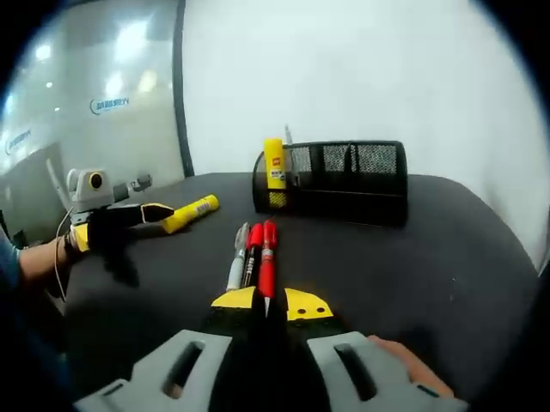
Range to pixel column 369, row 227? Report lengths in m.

0.19 meters

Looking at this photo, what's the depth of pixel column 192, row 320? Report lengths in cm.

10 centimeters

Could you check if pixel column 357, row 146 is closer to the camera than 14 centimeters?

No

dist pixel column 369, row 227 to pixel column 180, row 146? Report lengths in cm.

106 centimeters

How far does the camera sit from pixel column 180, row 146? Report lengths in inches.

37 inches

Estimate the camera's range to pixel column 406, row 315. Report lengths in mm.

77 millimeters

